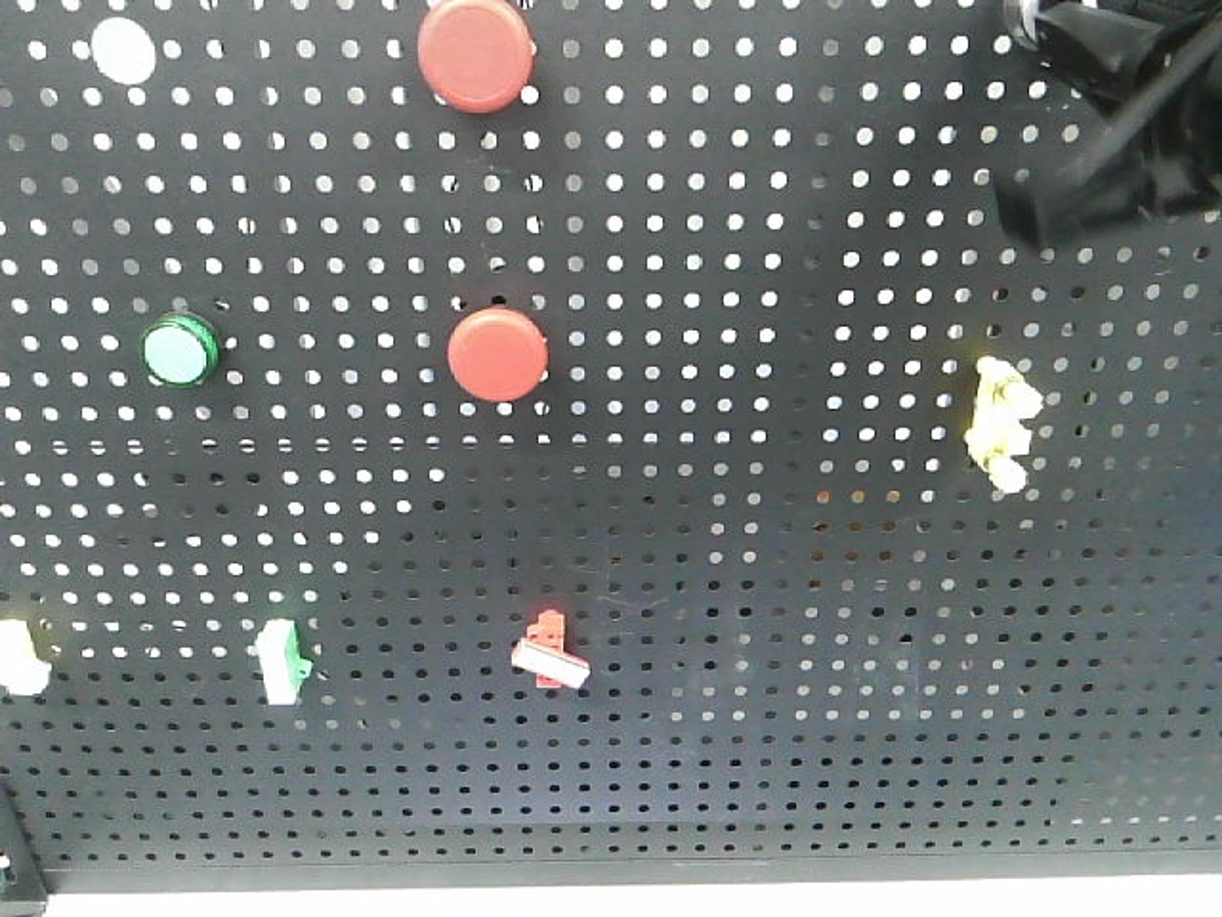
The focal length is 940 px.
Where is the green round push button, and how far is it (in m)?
(180, 352), 0.374 m
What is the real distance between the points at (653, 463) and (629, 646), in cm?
10.1
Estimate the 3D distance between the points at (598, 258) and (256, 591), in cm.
22.4
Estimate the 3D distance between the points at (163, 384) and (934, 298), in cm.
32.4
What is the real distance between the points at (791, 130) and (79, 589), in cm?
37.5
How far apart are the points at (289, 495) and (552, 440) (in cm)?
12.0
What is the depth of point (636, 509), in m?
0.428
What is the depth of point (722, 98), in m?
0.351
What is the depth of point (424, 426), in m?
0.404
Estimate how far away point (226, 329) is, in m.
0.384
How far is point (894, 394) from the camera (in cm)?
40.5
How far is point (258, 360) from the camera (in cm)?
38.9
